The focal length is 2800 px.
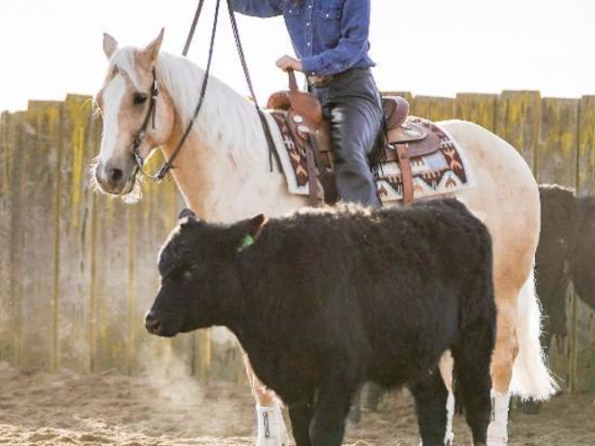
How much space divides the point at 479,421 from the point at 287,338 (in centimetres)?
181

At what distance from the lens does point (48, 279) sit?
22.8 meters

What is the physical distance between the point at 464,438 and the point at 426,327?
539 cm

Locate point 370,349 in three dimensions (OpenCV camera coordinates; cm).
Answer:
(31, 54, 1203)

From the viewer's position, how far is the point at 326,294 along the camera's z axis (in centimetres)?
1172

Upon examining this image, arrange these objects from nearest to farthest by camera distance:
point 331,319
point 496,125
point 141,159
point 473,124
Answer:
point 331,319 < point 141,159 < point 473,124 < point 496,125

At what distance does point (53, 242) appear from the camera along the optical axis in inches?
896

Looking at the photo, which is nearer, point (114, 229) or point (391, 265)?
point (391, 265)

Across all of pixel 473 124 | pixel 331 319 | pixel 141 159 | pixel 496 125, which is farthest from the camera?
pixel 496 125

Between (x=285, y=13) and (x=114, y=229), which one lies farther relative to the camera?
(x=114, y=229)

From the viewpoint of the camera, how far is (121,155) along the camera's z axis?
1364 centimetres

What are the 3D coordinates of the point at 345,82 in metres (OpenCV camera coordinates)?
(0.26, -0.76, 15.01)

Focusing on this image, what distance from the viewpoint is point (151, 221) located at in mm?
22536

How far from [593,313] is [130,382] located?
371cm

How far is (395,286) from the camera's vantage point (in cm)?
1216

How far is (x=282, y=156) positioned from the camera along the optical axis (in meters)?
14.8

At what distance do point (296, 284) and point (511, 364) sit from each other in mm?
4802

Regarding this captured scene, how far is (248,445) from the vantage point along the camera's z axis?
55.8ft

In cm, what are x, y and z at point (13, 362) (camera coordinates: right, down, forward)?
(-233, 114, 2296)

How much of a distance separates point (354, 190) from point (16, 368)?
879 centimetres

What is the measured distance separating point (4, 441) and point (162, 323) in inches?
226

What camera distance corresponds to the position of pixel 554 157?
22.5 meters
